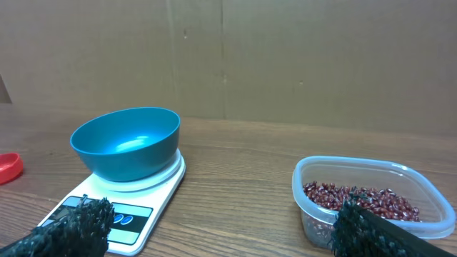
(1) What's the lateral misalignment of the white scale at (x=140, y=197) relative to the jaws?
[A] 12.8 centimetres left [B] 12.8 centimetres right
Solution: A
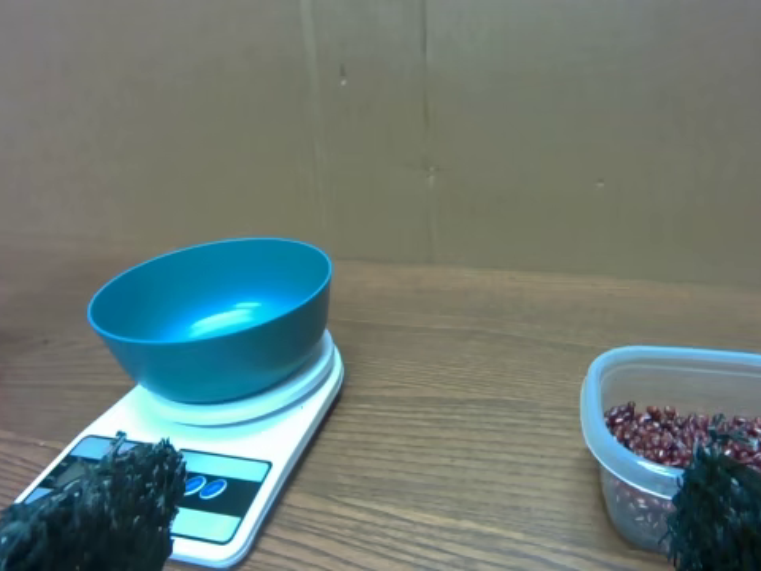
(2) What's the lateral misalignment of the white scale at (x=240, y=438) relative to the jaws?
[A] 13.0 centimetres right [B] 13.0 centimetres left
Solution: B
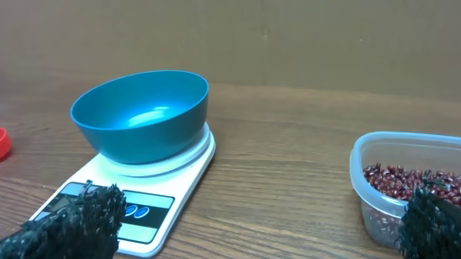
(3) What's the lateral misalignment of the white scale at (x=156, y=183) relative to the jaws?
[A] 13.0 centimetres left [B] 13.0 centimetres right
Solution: A
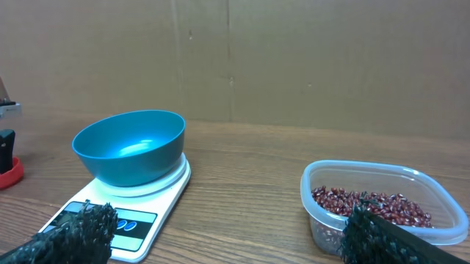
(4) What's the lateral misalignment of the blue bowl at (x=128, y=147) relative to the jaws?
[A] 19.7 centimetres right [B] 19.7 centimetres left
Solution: B
